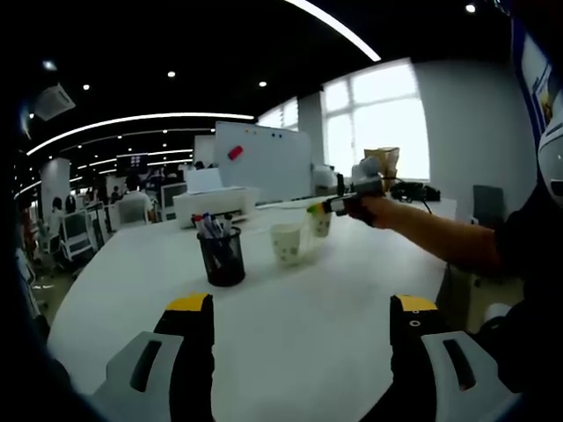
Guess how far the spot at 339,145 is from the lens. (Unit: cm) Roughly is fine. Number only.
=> 285
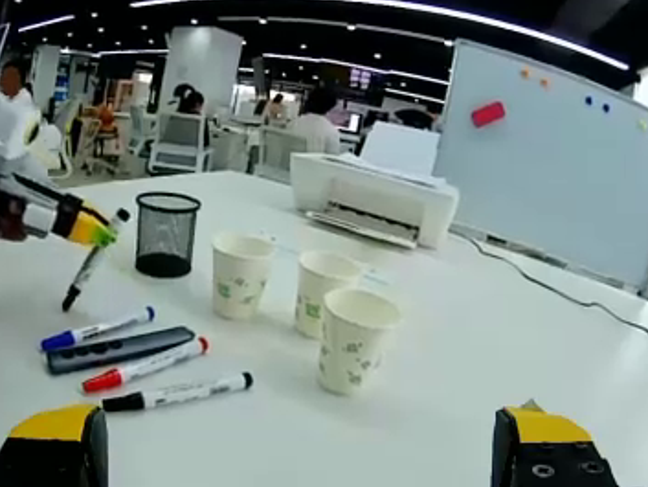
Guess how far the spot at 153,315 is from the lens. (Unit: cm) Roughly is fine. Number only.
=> 38
